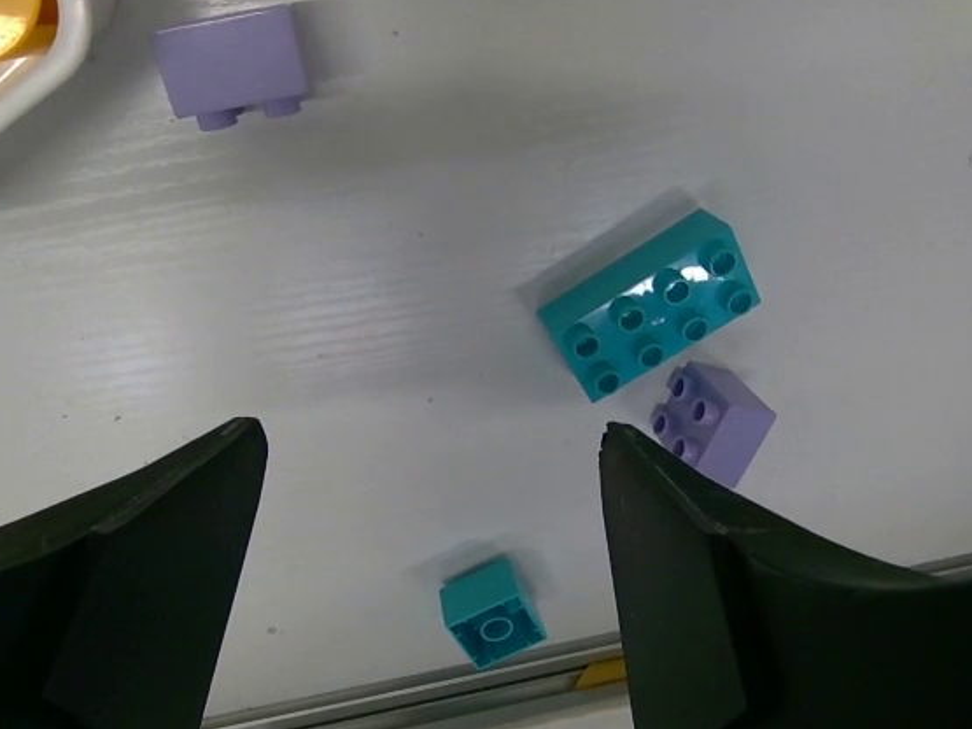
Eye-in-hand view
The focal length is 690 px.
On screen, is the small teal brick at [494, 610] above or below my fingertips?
In the image, the small teal brick at [494, 610] is below the fingertips.
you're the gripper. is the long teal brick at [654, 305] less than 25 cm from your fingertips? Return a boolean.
True
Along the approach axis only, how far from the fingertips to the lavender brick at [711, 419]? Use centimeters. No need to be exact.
Approximately 5 cm.
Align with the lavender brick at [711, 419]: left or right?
Right.
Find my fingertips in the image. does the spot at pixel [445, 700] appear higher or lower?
In the image, the spot at pixel [445, 700] appears lower than the fingertips.
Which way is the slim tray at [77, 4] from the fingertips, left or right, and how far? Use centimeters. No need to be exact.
6 cm to the left or so.
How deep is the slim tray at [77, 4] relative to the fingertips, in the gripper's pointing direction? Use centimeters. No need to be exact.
Close to 4 cm.
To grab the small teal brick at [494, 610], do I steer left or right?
I'd say right.
